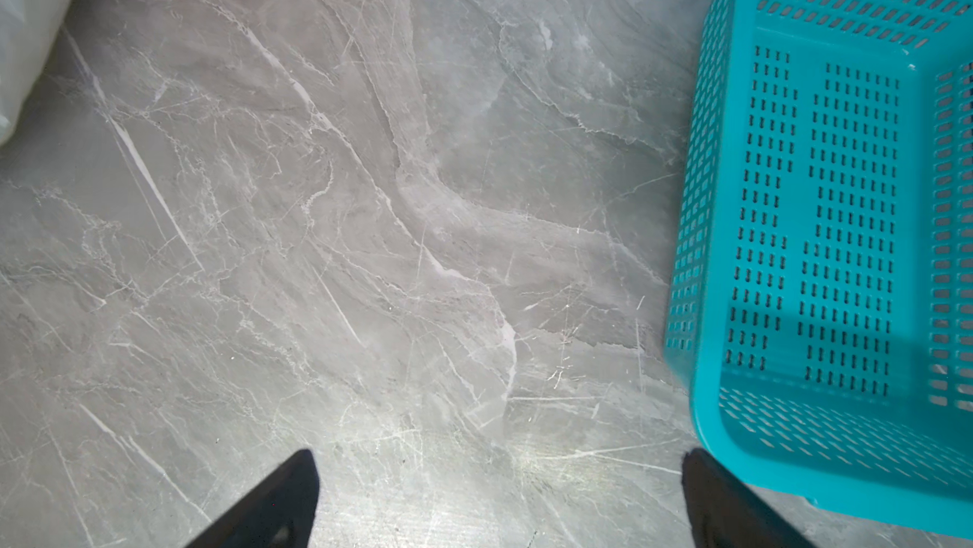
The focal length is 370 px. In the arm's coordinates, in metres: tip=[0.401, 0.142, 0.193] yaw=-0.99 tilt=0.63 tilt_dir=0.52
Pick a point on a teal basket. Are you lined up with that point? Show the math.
Teal basket: at (851, 338)
Where the gripper would land if lowered straight down: (491, 376)
Error right in the picture: about 0.284 m
Error up in the picture: about 0.029 m
Picture right, in the arm's axes = (cos(yaw), sin(yaw)) = (cos(-0.99), sin(-0.99)) = (0.549, -0.836)
Picture up, in the arm's axes = (-sin(yaw), cos(yaw)) = (0.836, 0.549)
Move = error right * picture right + error up * picture up = 0.284 * (0.549, -0.836) + 0.029 * (0.836, 0.549) = (0.180, -0.222) m
New position = tip + move = (0.401, 0.142) + (0.180, -0.222) = (0.581, -0.080) m
Distance to move = sqrt(0.180^2 + (-0.222)^2) = 0.286 m
Lined up (within 0.02 m)? 0.286 >= 0.02, so no
